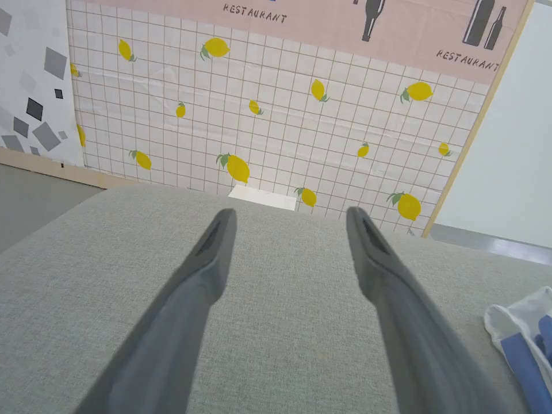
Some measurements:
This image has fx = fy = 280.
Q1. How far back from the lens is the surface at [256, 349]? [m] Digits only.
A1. 0.239

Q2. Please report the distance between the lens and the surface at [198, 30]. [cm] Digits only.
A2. 78.5

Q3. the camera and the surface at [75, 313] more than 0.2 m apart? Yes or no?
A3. Yes.

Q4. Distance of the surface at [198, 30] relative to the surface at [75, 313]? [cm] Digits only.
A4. 80.6

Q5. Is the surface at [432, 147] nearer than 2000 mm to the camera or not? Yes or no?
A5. Yes.

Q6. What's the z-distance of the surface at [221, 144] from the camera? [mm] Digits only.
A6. 940

